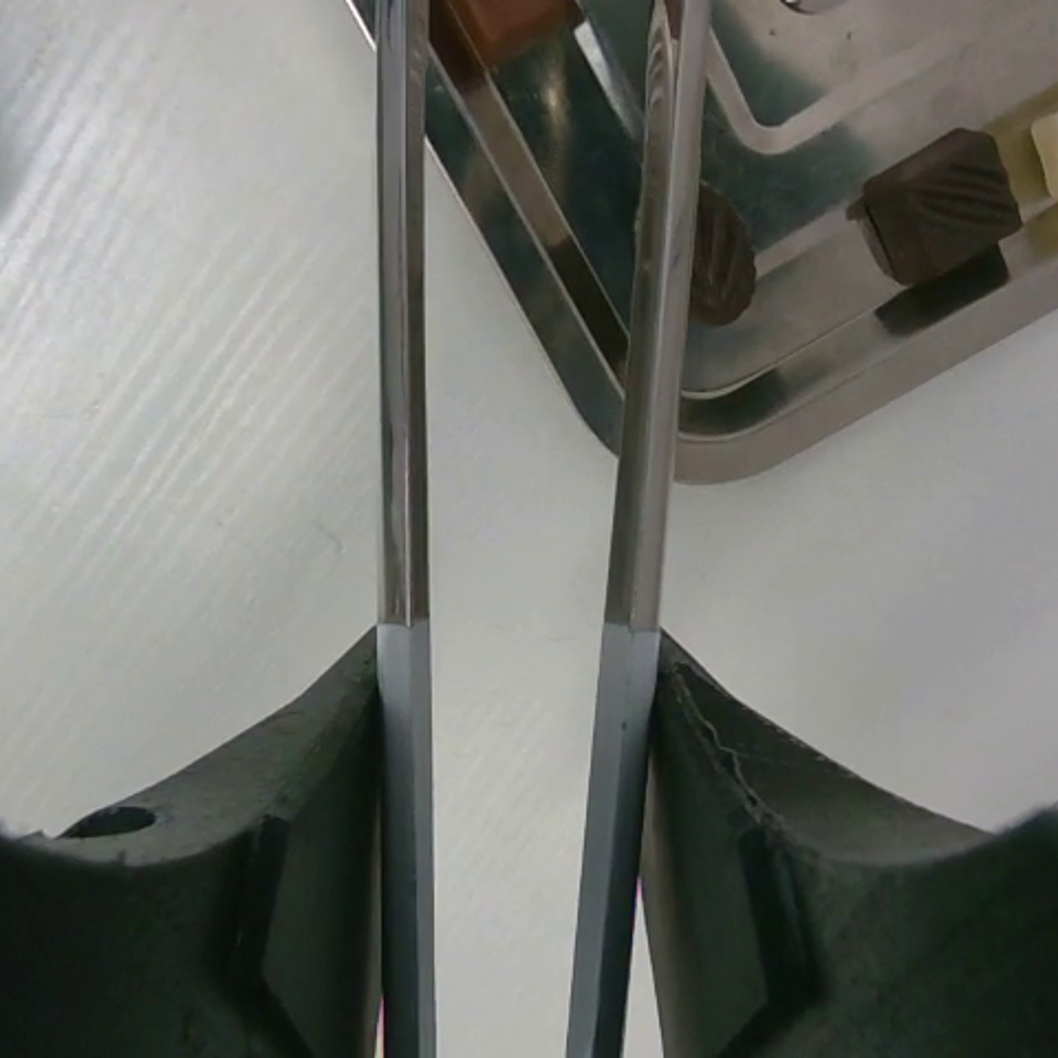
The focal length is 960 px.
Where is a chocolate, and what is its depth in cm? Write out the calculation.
Location: (937, 208)
Endpoints: (909, 156), (969, 259)
Size in the image = √((969 - 909)² + (259 - 156)²) = 119 px
Actual size ≈ 2.7 cm
Distance from the camera = focal length · actual size / size in the image = 960 · 2.7 / 119 = 21.8 cm
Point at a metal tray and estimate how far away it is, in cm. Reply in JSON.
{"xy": [845, 78], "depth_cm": 21.7}
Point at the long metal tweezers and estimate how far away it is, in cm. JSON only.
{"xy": [624, 638], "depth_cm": 13.0}
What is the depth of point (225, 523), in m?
0.236
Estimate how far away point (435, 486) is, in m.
0.237
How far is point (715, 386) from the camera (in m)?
0.234
